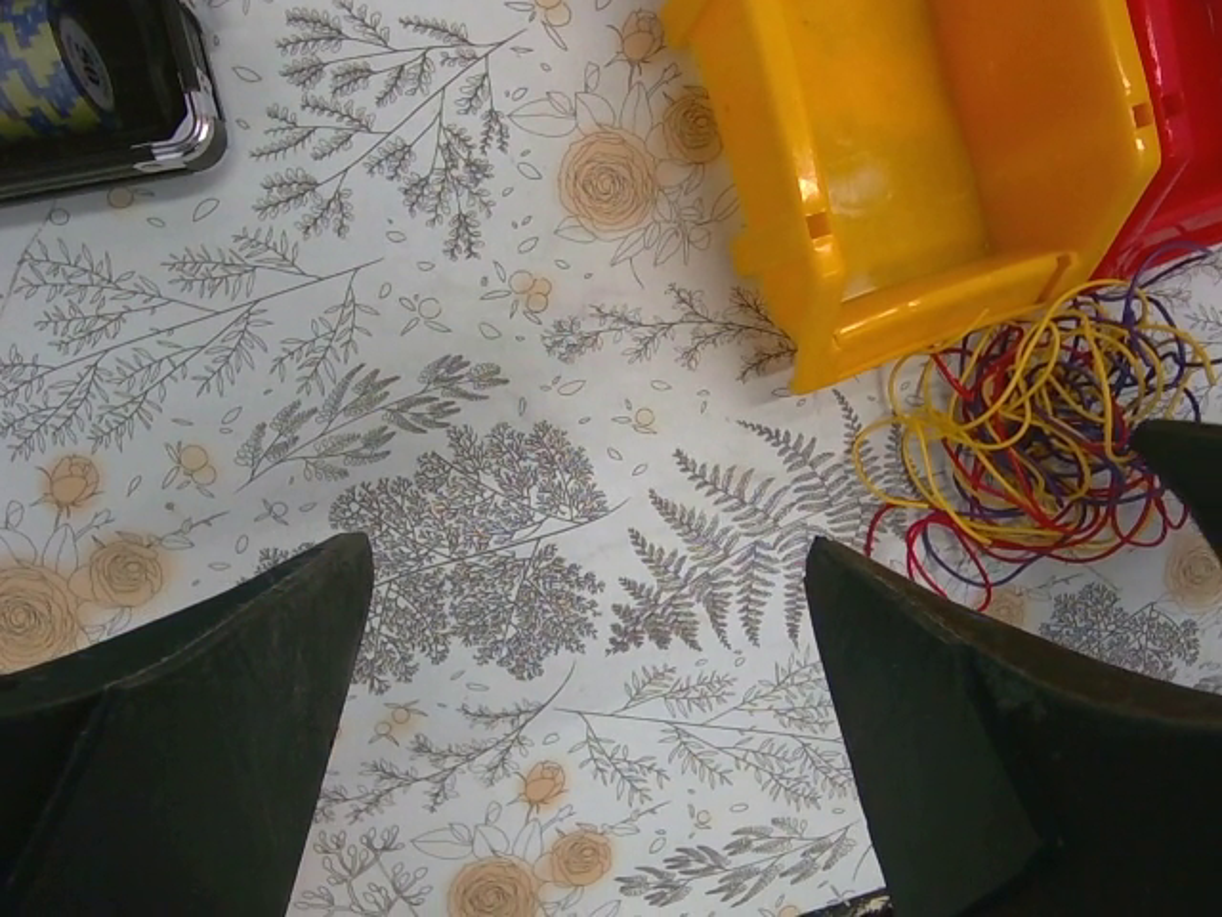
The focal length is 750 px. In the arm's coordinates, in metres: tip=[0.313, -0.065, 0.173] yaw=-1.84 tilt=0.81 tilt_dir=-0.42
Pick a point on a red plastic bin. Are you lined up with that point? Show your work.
Red plastic bin: at (1159, 211)
Where the gripper would land if lowered vertically: (536, 480)
Error right in the picture ≈ 0.225 m
Error up in the picture ≈ 0.102 m
Picture right, in the arm's axes = (cos(yaw), sin(yaw)) = (cos(-1.84), sin(-1.84)) = (-0.266, -0.964)
Picture up, in the arm's axes = (-sin(yaw), cos(yaw)) = (0.964, -0.266)
Move = error right × picture right + error up × picture up = 0.225 × (-0.266, -0.964) + 0.102 × (0.964, -0.266) = (0.038, -0.244) m
Target = tip + move = (0.313, -0.065) + (0.038, -0.244) = (0.351, -0.309) m
Length of the move = √(0.038² + (-0.244)²) = 0.247 m
Lined up (within 0.02 m)? 0.247 ≥ 0.02, so no
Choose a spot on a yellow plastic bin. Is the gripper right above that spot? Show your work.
Yellow plastic bin: at (944, 161)
Where the gripper would land if lowered vertically: (536, 480)
Error right in the picture ≈ 0.166 m
Error up in the picture ≈ 0.130 m
Picture right, in the arm's axes = (cos(yaw), sin(yaw)) = (cos(-1.84), sin(-1.84)) = (-0.266, -0.964)
Picture up, in the arm's axes = (-sin(yaw), cos(yaw)) = (0.964, -0.266)
Move = error right × picture right + error up × picture up = 0.166 × (-0.266, -0.964) + 0.130 × (0.964, -0.266) = (0.081, -0.195) m
Target = tip + move = (0.313, -0.065) + (0.081, -0.195) = (0.394, -0.260) m
Length of the move = √(0.081² + (-0.195)²) = 0.211 m
Lined up (within 0.02 m)? 0.211 ≥ 0.02, so no
